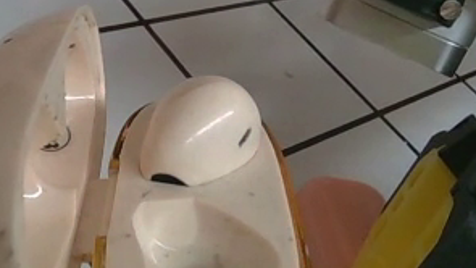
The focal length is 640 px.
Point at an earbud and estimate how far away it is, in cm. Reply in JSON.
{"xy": [204, 131], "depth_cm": 7.9}
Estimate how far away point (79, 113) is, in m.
0.090
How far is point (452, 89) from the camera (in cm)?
40.7
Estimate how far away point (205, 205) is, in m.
0.075
